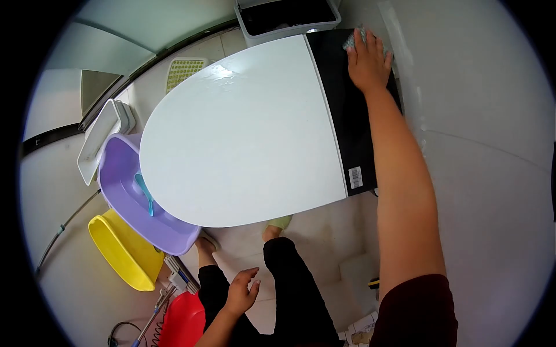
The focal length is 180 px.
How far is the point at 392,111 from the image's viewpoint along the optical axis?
0.245 m

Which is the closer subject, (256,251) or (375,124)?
(375,124)

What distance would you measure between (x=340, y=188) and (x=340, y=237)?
0.711 meters

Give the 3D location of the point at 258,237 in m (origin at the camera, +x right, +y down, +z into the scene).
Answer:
(-0.189, 0.301, 0.914)

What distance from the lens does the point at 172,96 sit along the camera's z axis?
29.1cm

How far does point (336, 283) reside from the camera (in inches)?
43.83

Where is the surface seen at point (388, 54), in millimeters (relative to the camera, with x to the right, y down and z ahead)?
(212, -281, 279)

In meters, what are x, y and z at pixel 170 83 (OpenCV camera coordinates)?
(-0.492, -0.393, 0.507)

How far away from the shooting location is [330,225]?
0.991 meters

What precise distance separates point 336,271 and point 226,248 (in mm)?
738

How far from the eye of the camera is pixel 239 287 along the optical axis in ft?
1.170

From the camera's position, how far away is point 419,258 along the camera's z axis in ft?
0.465

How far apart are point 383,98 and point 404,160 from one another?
11.6cm

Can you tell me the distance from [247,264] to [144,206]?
711 mm

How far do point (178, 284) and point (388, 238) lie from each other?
1.235 m

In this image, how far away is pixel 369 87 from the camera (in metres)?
0.264

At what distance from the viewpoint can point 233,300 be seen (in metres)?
0.335

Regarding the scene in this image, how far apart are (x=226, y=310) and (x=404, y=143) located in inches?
19.51

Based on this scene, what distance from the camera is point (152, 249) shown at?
29.59 inches
